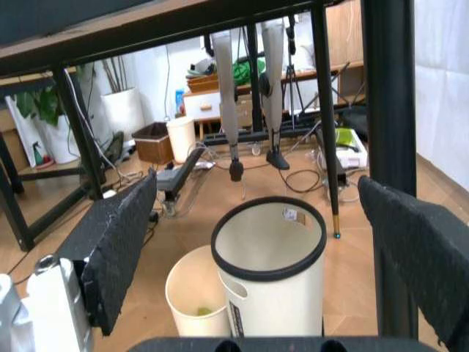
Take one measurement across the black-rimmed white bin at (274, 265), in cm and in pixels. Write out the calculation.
True size ≈ 17.9 cm
Edge pixels: (218, 266), (323, 265)
Size in pixels = sqrt((323 - 218)^2 + (266 - 265)^2) = 105 px
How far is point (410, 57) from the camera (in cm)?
23.2
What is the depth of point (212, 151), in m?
2.122
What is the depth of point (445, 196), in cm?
113.7
